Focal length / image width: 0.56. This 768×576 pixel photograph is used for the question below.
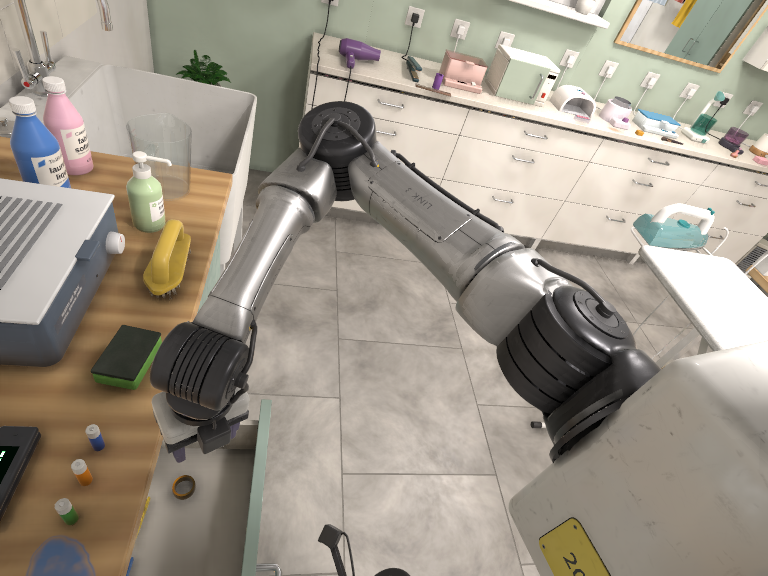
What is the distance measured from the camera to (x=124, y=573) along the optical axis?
0.512 metres

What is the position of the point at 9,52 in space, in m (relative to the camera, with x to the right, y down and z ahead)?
(-0.975, -0.613, 1.144)

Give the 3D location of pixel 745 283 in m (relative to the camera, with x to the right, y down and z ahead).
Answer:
(1.161, -0.014, 1.411)

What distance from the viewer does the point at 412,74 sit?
2100 millimetres

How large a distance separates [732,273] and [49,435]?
71.49 inches

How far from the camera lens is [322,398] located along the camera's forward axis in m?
1.739

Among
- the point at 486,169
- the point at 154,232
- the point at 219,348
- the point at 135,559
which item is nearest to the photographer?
the point at 219,348

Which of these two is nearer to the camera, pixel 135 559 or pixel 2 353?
pixel 2 353

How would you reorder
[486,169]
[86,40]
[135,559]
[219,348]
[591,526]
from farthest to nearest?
[486,169], [86,40], [135,559], [219,348], [591,526]

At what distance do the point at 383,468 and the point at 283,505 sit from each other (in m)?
0.370

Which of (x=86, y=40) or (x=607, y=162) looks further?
(x=607, y=162)

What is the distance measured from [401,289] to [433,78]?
3.511 feet

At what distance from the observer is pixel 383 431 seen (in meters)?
1.703

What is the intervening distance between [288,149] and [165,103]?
1.183m

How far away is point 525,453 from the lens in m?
1.791

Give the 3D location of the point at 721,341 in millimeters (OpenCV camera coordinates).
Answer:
(883, 140, 1150)

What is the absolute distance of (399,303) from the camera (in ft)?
7.309

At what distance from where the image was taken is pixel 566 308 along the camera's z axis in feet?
1.309

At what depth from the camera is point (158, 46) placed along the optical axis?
222.5 cm

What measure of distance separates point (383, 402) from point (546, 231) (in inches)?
64.38

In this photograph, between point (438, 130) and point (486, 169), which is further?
point (486, 169)

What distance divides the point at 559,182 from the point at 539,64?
65.9 centimetres

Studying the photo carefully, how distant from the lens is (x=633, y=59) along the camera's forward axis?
2495 mm
